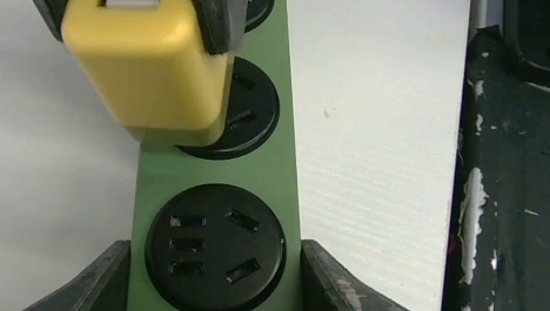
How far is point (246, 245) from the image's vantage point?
0.432ft

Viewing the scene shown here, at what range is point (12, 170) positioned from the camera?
0.170 meters

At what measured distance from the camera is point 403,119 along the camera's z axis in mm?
210

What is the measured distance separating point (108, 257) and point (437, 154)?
134 mm

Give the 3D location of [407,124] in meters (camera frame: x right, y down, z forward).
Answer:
(0.052, -0.012, 0.208)

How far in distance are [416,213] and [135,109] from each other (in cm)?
11.6

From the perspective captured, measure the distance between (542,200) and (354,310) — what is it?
0.135m

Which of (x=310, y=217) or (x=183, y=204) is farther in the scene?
(x=310, y=217)

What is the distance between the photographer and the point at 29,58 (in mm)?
196

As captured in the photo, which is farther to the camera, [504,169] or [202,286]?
[504,169]

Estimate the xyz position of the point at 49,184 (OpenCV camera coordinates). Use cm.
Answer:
(-7.8, 1.0, 16.9)

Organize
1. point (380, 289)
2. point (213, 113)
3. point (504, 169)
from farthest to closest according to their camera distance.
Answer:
point (504, 169) > point (380, 289) > point (213, 113)

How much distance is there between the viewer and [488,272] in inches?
7.02

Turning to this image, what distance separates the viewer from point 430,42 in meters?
0.235

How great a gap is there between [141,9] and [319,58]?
136 millimetres

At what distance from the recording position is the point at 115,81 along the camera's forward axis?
9.9 centimetres

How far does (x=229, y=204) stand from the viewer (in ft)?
0.449

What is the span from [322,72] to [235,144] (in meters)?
0.081

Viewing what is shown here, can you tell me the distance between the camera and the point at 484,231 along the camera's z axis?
187 millimetres

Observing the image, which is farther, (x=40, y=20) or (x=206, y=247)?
(x=40, y=20)

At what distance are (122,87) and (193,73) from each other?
0.050 ft

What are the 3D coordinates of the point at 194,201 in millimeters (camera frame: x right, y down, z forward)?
(-22, 13, 137)

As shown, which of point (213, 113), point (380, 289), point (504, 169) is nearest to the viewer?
point (213, 113)
